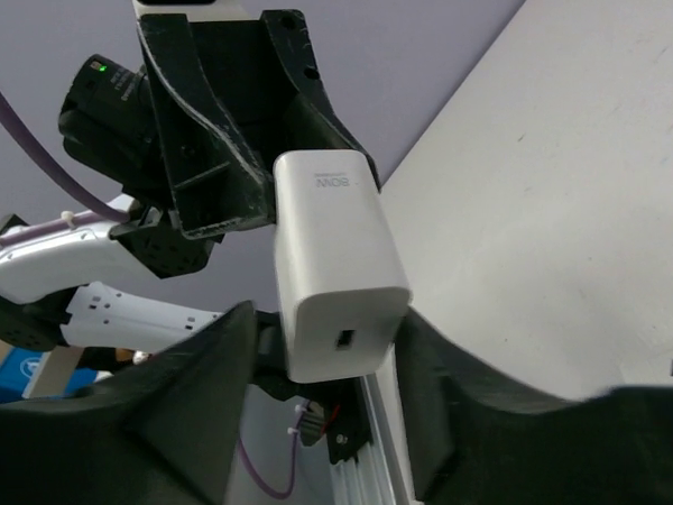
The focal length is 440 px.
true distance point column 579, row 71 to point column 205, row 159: 0.445 meters
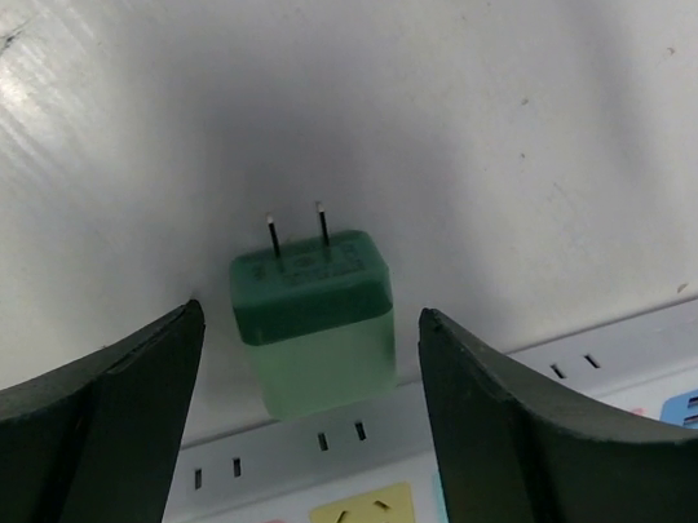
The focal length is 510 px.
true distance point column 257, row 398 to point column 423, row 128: 0.104 meters
